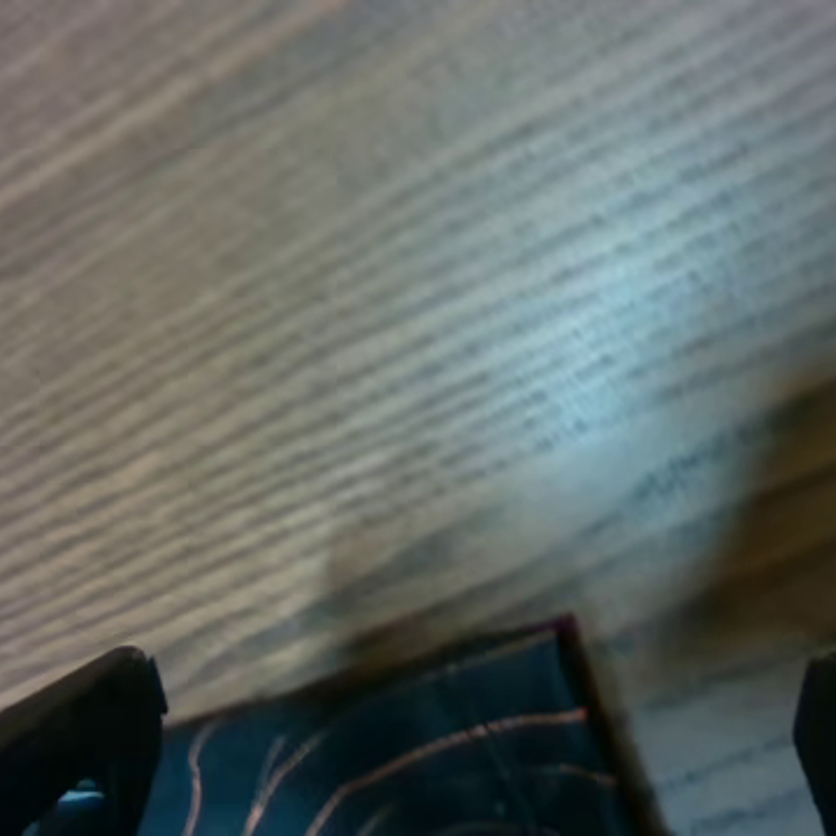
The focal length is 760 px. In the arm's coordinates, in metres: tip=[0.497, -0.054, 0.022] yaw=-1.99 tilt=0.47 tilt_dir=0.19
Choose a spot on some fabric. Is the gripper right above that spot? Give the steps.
Fabric: pixel (456, 746)
Going straight down, the gripper lands at: (525, 626)
Gap right in the picture ≈ -0.012 m
Gap up in the picture ≈ -0.021 m
Picture right, in the arm's axes = (cos(yaw), sin(yaw)) = (cos(-1.99), sin(-1.99)) = (-0.407, -0.913)
Picture up, in the arm's axes = (-sin(yaw), cos(yaw)) = (0.913, -0.407)
Move = gap right * picture right + gap up * picture up = -0.012 * (-0.407, -0.913) + (-0.021) * (0.913, -0.407) = (-0.014, 0.020) m
Target = tip + move = (0.497, -0.054) + (-0.014, 0.020) = (0.483, -0.034) m
Distance to move = sqrt((-0.014)^2 + 0.020^2) = 0.024 m
Lined up (within 0.02 m)? 0.024 >= 0.02, so no
